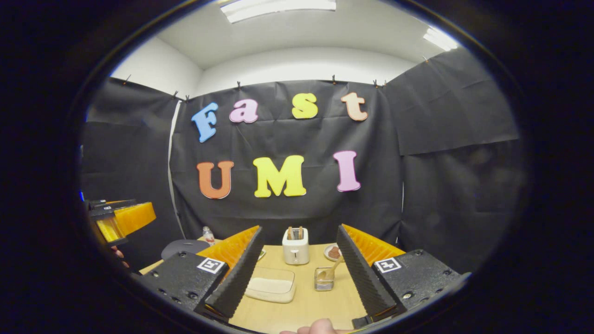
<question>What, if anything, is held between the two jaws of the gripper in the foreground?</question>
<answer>Nothing</answer>
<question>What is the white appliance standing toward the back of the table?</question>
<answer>A toaster</answer>
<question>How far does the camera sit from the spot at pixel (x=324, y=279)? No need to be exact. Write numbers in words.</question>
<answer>four hundred eleven millimetres</answer>
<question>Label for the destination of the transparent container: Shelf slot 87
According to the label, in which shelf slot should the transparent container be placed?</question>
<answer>The transparent container should be placed in shelf slot 87.</answer>
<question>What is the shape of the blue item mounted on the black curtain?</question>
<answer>It is shaped like the capital letter F.</answer>
